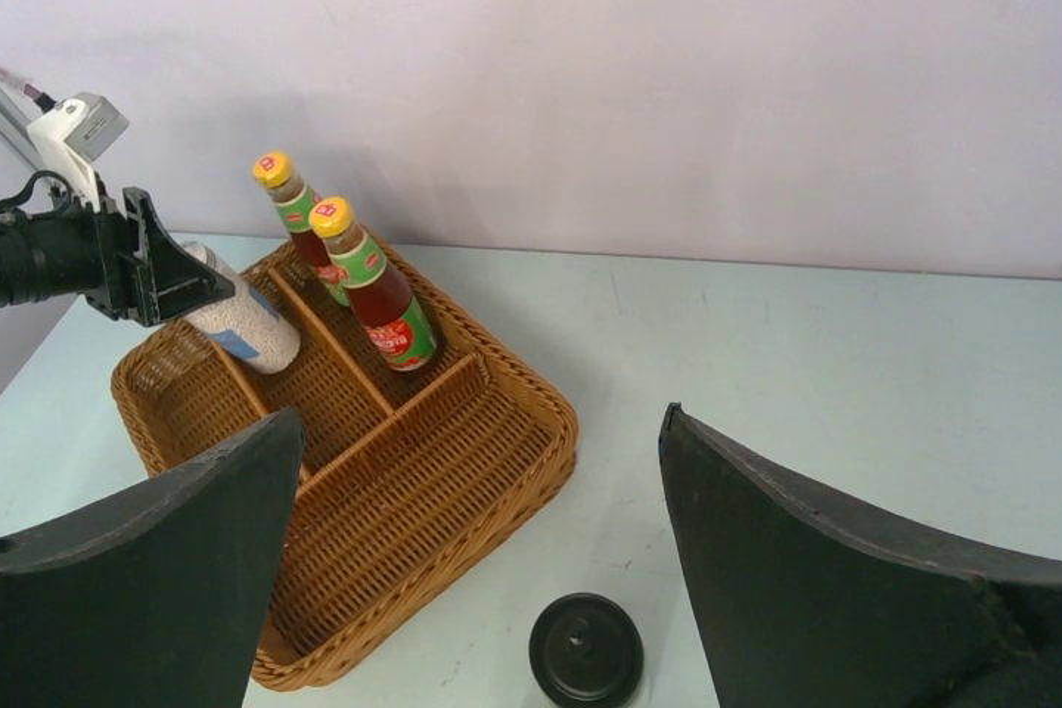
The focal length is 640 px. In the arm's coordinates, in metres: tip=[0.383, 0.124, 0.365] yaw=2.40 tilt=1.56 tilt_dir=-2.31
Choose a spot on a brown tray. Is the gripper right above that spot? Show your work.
Brown tray: pixel (441, 449)
Going straight down, the gripper lands at: (585, 663)
Offset right in the image ≈ -0.116 m
Offset up in the image ≈ 0.199 m
Image right, in the arm's axes = (cos(yaw), sin(yaw)) = (cos(2.40), sin(2.40)) = (-0.737, 0.675)
Image up, in the arm's axes = (-sin(yaw), cos(yaw)) = (-0.675, -0.737)
Move = offset right * image right + offset up * image up = -0.116 * (-0.737, 0.675) + 0.199 * (-0.675, -0.737) = (-0.049, -0.225) m
New position = tip + move = (0.383, 0.124) + (-0.049, -0.225) = (0.334, -0.101) m
Length of the move = sqrt((-0.049)^2 + (-0.225)^2) = 0.230 m
Lined up (within 0.02 m)? 0.230 >= 0.02, so no
